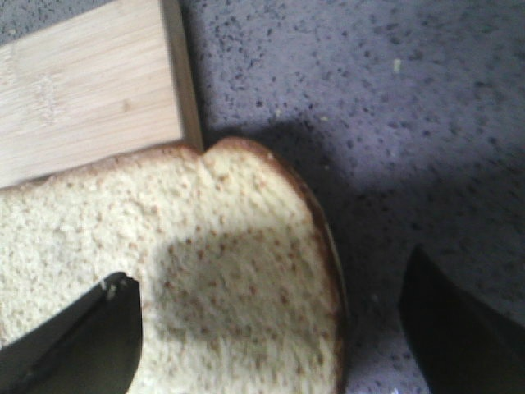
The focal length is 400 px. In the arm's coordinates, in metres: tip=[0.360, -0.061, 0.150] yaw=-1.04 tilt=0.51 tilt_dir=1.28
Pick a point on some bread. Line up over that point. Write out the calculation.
Bread: pixel (221, 234)
Where the gripper would land: (283, 288)
Gap right in the picture ~ -0.021 m
Gap up in the picture ~ 0.018 m
Picture right, in the arm's axes = (cos(yaw), sin(yaw)) = (cos(-1.04), sin(-1.04)) = (0.506, -0.862)
Picture up, in the arm's axes = (-sin(yaw), cos(yaw)) = (0.862, 0.506)
Move = gap right * picture right + gap up * picture up = -0.021 * (0.506, -0.862) + 0.018 * (0.862, 0.506) = (0.005, 0.027) m
Target = tip + move = (0.360, -0.061) + (0.005, 0.027) = (0.365, -0.034) m
Distance to move = sqrt(0.005**2 + 0.027**2) = 0.027 m
Lined up before the move (within 0.02 m)? 0.027 >= 0.02, so no
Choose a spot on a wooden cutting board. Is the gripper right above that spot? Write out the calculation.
Wooden cutting board: pixel (97, 86)
Where the gripper would land: (283, 288)
Gap right in the picture ~ -0.084 m
Gap up in the picture ~ 0.077 m
Picture right, in the arm's axes = (cos(yaw), sin(yaw)) = (cos(-1.04), sin(-1.04)) = (0.506, -0.862)
Picture up, in the arm's axes = (-sin(yaw), cos(yaw)) = (0.862, 0.506)
Move = gap right * picture right + gap up * picture up = -0.084 * (0.506, -0.862) + 0.077 * (0.862, 0.506) = (0.024, 0.111) m
Target = tip + move = (0.360, -0.061) + (0.024, 0.111) = (0.384, 0.050) m
Distance to move = sqrt(0.024**2 + 0.111**2) = 0.114 m
Lined up (within 0.02 m)? 0.114 >= 0.02, so no
